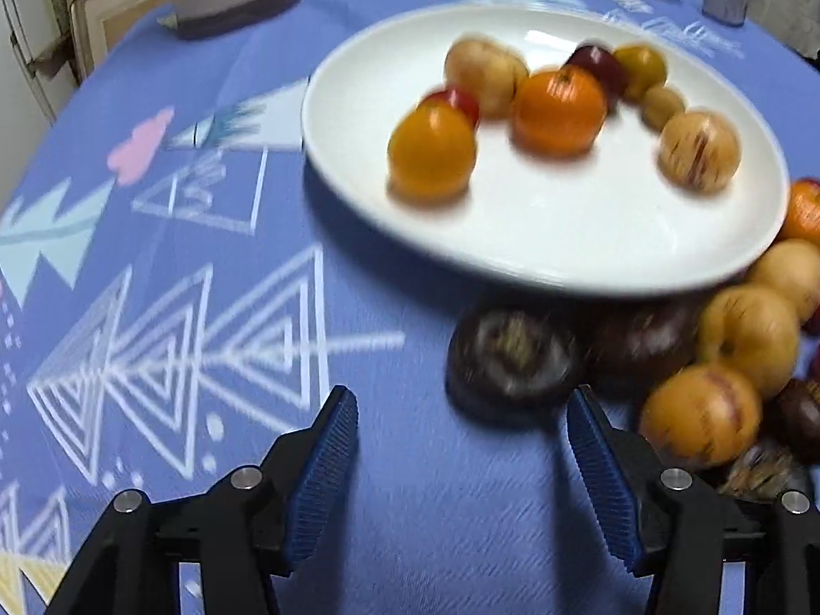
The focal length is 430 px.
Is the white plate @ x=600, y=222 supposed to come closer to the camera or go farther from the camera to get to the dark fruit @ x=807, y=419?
closer

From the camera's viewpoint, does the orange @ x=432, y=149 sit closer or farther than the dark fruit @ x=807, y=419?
farther

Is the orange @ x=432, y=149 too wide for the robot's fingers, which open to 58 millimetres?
no

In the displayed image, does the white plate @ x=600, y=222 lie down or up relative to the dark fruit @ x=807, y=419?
up

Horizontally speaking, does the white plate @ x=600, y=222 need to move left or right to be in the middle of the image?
left

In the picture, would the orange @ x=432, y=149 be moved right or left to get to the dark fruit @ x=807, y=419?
right

